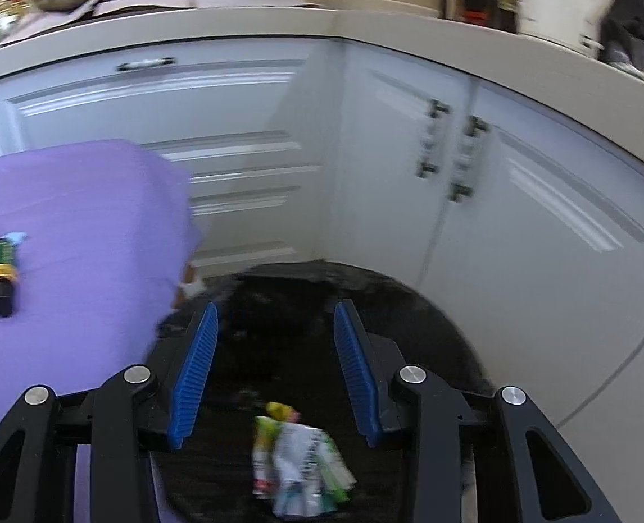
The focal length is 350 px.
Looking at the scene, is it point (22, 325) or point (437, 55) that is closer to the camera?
point (22, 325)

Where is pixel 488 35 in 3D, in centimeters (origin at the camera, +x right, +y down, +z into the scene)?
(19.5, -23.9, 29.2)

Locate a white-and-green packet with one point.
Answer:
[304, 468]

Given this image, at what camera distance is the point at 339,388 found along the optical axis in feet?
1.164

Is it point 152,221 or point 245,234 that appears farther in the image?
point 245,234

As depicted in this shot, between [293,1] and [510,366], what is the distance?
84.7 cm

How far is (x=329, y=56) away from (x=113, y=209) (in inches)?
23.46

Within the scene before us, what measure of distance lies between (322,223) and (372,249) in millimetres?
265

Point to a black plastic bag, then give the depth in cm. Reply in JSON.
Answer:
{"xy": [416, 327], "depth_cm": 31.5}

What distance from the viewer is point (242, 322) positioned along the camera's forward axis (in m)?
0.327

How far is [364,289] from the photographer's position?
0.338 metres

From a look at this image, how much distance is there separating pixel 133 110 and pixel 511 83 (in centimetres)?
67.0

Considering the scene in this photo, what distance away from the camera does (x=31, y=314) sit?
0.161 meters

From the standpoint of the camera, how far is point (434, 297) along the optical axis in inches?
21.95

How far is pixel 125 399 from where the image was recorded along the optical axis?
0.212 ft

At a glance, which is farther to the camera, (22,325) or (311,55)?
(311,55)

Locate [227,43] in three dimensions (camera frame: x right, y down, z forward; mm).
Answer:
(-177, -428, 566)

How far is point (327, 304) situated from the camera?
34.0 cm

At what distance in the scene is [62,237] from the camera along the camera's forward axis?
0.222 metres
